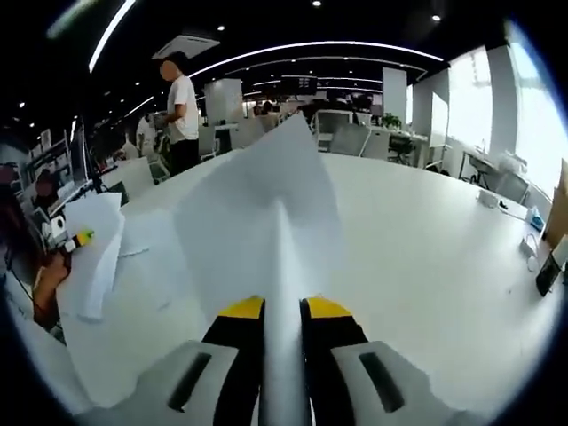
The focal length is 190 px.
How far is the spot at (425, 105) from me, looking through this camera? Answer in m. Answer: The camera is 3.345m from the spot at (425, 105).
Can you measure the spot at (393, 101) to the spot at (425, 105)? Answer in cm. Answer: Approximately 98.5cm.
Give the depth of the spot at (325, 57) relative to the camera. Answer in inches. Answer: Estimated at 142.4in.
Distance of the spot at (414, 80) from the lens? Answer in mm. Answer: The camera is 3572mm from the spot at (414, 80).
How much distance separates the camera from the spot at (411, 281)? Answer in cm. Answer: Around 23.3cm.
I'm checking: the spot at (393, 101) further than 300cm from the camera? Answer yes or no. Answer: yes
